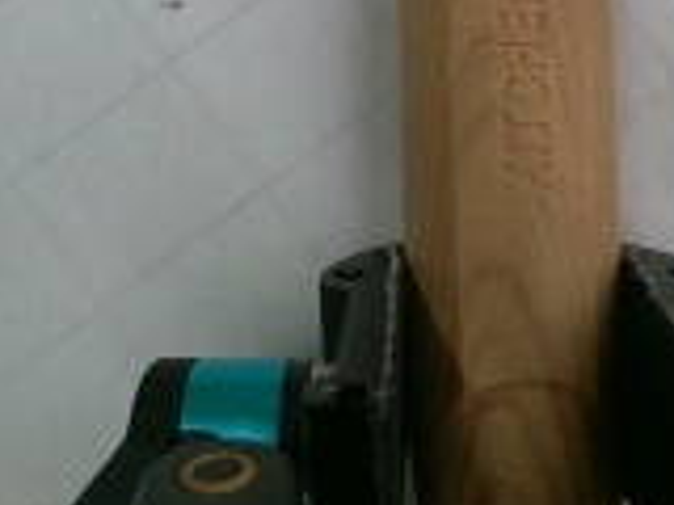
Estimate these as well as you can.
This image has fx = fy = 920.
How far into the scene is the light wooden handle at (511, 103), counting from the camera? The depth is 9.6 cm.
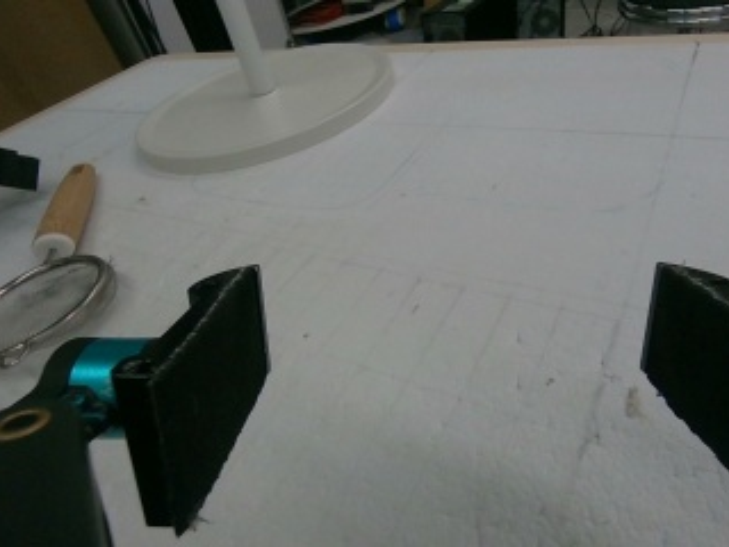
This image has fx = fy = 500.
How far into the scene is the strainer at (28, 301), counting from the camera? The depth is 27.0 cm.
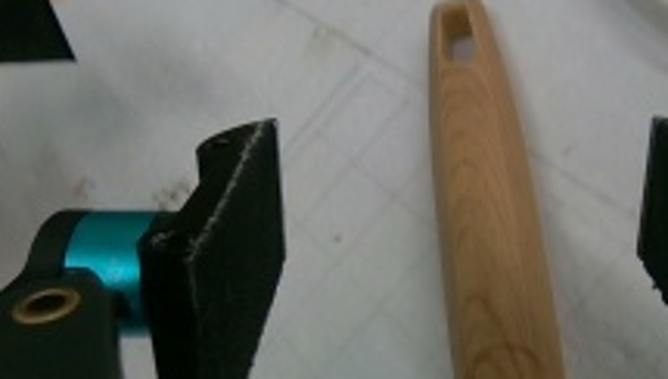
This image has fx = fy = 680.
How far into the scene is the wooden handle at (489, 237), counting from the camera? The depth is 14.5 cm.
